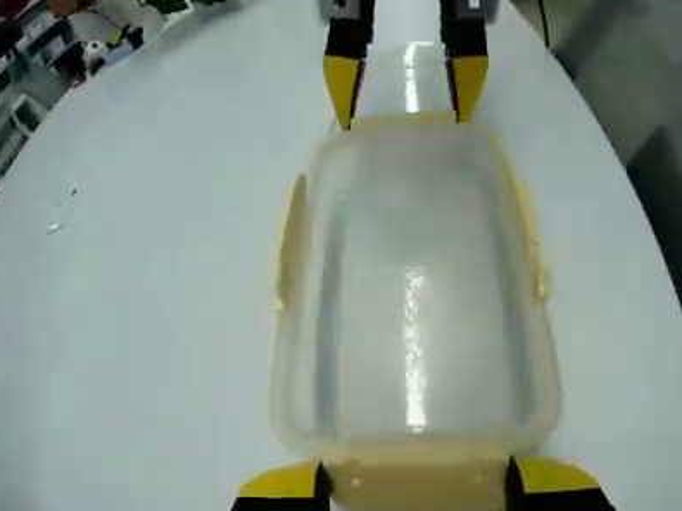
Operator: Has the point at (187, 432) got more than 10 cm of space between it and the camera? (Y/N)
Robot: Y
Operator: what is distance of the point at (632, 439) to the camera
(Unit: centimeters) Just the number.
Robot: 12.5
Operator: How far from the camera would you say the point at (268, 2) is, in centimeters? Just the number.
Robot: 62.0
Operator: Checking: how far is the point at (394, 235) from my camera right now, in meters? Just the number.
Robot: 0.202
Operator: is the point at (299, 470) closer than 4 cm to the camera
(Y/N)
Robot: N
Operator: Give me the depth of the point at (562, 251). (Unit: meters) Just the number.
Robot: 0.193
